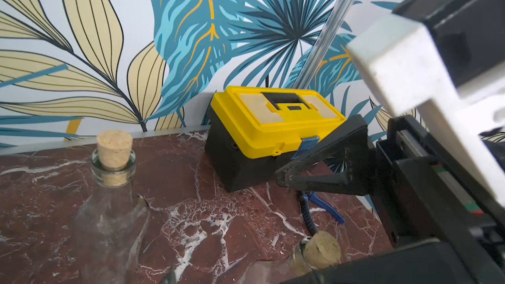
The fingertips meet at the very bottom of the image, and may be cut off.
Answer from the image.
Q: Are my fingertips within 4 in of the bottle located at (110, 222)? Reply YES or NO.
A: NO
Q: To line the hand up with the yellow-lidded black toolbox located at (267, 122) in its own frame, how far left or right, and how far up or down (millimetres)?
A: Shift 49 mm to the right and 72 mm down.
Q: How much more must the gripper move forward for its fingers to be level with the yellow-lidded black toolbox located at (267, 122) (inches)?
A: Something like 14.4 in.
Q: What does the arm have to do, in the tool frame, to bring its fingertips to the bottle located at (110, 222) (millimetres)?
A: The hand-frame displacement from the fingertips to the bottle located at (110, 222) is 111 mm to the left, 50 mm down and 84 mm forward.
